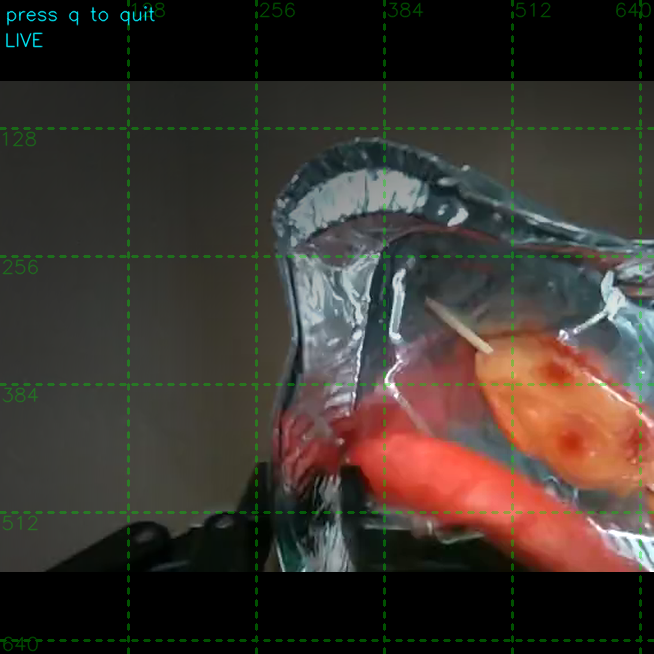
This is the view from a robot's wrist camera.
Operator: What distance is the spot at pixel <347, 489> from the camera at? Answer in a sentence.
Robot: The spot at pixel <347, 489> sits about 5.0 inches away.
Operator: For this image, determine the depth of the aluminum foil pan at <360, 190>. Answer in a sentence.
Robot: The camera is 5.2 inches from the aluminum foil pan at <360, 190>.
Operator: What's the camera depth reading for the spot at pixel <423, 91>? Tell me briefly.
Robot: Around 5.4 inches.
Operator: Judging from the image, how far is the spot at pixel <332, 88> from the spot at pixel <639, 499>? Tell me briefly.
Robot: Around 6.1 inches, point to point.
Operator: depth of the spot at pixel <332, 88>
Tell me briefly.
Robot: Looks like 5.5 inches.
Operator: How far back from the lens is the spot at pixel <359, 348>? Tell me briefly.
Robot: Looks like 5.4 inches.
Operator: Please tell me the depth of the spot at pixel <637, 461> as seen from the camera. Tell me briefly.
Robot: About 5.0 inches from the camera.
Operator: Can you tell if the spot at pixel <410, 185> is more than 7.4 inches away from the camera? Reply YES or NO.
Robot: NO
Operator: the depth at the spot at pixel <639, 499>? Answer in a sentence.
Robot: The depth is 5.0 inches.
